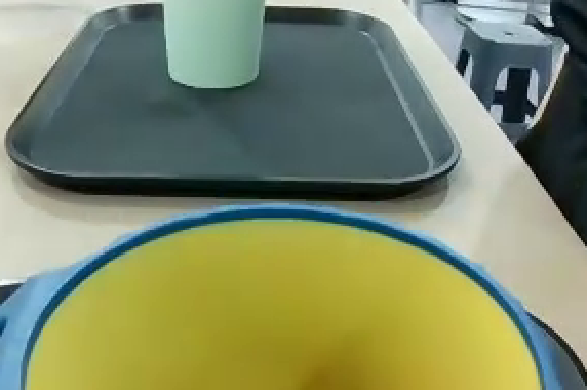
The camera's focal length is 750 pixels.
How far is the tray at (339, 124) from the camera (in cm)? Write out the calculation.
True span: about 26.7 cm
Edge pixels: (32, 96), (437, 106)
Span in the image = sqrt((437 - 32)^2 + (106 - 96)^2) = 405 px
Distance = focal length * true span / span in the image = 750 * 26.7 / 405 = 49.4 cm
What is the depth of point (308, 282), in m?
0.132
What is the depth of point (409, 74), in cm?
53.8
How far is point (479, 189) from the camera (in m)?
0.416
